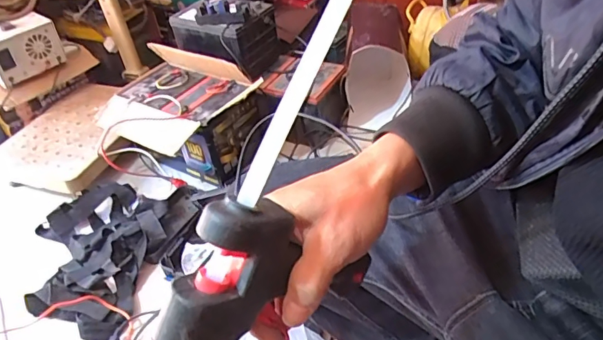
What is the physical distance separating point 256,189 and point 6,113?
129.7 cm

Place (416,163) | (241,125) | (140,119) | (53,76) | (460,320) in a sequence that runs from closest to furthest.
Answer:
(416,163) → (460,320) → (140,119) → (241,125) → (53,76)

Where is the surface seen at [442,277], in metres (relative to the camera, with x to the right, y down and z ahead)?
(0.128, 0.097, 0.422)

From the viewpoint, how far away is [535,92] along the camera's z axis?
37.6cm

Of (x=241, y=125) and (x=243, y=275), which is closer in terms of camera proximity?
(x=243, y=275)

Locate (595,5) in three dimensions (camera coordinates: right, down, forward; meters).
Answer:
(0.157, -0.088, 0.242)

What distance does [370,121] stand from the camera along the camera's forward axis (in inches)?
53.00

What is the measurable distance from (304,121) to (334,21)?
100.3cm

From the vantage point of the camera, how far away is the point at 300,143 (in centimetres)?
127.0

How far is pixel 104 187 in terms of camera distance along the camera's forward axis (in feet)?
3.796

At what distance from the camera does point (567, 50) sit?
26.5cm

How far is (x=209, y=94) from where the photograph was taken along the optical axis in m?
1.162

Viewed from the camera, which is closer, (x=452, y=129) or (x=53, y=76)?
(x=452, y=129)

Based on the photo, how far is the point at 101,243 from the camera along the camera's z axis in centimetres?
102.4

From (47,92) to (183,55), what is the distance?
49.0 centimetres

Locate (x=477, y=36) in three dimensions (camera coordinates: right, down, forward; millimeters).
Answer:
(157, -119, 408)

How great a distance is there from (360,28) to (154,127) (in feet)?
1.987

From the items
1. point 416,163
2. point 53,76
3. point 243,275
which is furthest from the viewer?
point 53,76

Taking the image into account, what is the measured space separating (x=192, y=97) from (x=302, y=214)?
0.912 meters

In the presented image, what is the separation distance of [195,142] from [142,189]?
182mm

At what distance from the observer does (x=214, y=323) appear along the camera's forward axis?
0.893 ft

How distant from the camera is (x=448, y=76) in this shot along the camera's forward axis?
38.1cm

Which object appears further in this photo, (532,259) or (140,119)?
(140,119)
